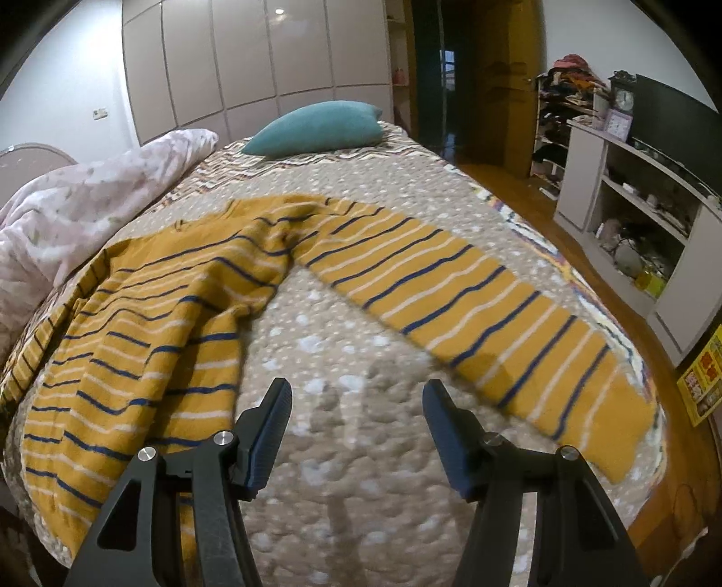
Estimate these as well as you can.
Tell me if the teal pillow seen at 316,127 is nearer to the camera than 100cm. (Y/N)
Y
Can you tell how much farther the camera is from the spot at pixel 155,129 than from the spot at pixel 210,345?
124.8cm
What depth would a depth sensor at the camera report for the spot at pixel 208,181?
68.7cm
Between the teal pillow seen at 316,127 and the spot at pixel 490,151, what's the distance?
247.7cm
Find the distance between the spot at pixel 533,331 and the camera.
18.8cm
So how far away from us is the spot at pixel 490,151 in this picture?
226.9cm
Can you measure the spot at pixel 193,213 to the spot at pixel 533,331?
62.1cm
Compared with the spot at pixel 193,213, is the spot at pixel 334,294 farther from the camera? (Y/N)
N
